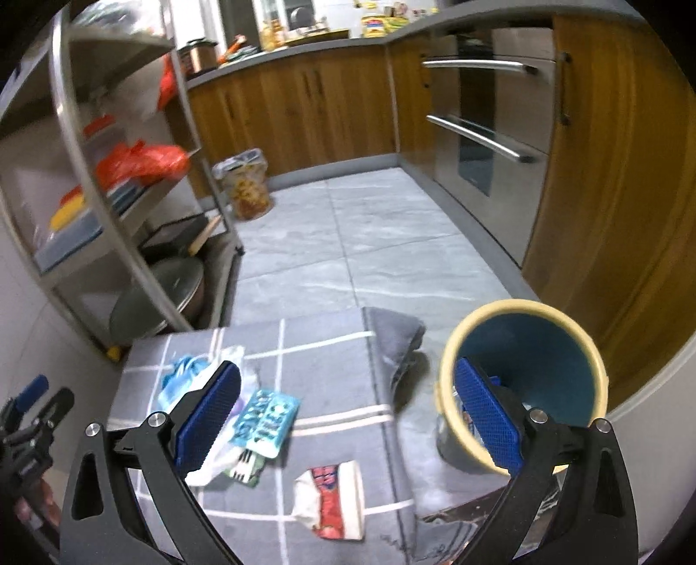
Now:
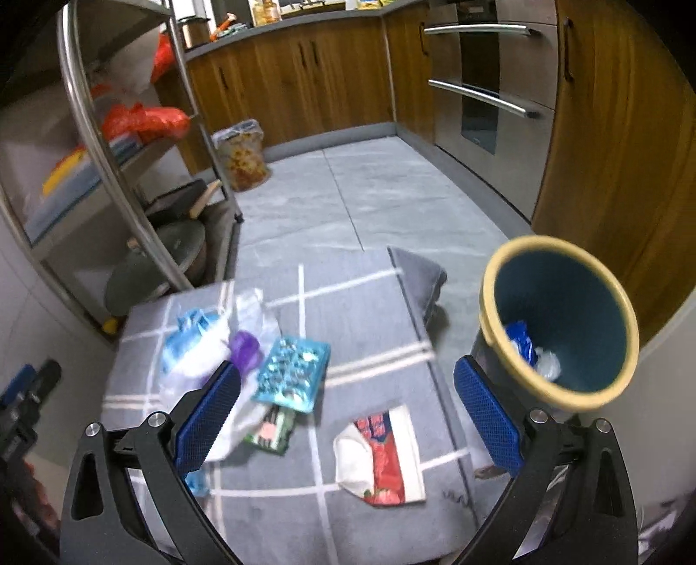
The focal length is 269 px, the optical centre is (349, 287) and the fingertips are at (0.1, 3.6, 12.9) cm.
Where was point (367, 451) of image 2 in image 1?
[317, 495]
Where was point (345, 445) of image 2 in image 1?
[301, 487]
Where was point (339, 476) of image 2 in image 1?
[295, 511]
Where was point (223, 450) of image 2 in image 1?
[206, 478]
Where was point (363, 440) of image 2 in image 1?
[315, 485]
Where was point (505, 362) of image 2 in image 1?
[451, 429]
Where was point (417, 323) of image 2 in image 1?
[378, 386]
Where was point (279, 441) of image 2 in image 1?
[250, 477]
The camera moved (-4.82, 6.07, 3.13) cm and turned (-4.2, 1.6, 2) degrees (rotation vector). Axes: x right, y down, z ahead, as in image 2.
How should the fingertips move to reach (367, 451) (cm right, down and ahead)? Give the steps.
Match in image 1: (317, 495)
Lens distortion: too large to triangulate
Depth ~ 19.9 cm
Right of the camera ~ 1.5 cm
Down from the camera ~ 14.1 cm
Offset = (right, down, depth) - fingertips = (1.5, 14.1, 19.9) - (0.1, 3.6, 12.9) = (1.4, 10.5, 7.0) cm
Is that point where the fingertips would close? no
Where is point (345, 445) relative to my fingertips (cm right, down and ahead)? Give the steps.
Match in image 1: (301, 487)
Lens distortion: too large to triangulate
Depth ~ 21.1 cm
Right of the camera ~ -0.3 cm
Down from the camera ~ 14.2 cm
Offset = (right, down, depth) - fingertips = (-0.3, 14.2, 21.1) - (0.1, 3.6, 12.9) = (-0.4, 10.6, 8.2) cm
Is that point where the fingertips would close? no
